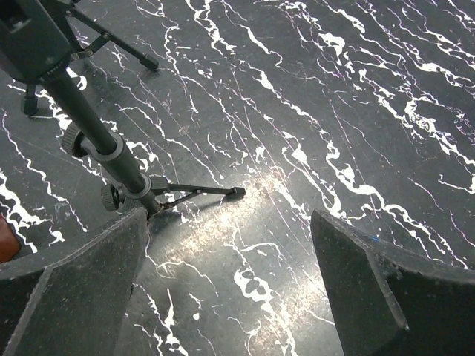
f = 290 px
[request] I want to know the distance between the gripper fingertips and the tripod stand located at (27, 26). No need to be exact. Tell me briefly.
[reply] roughly 11 cm
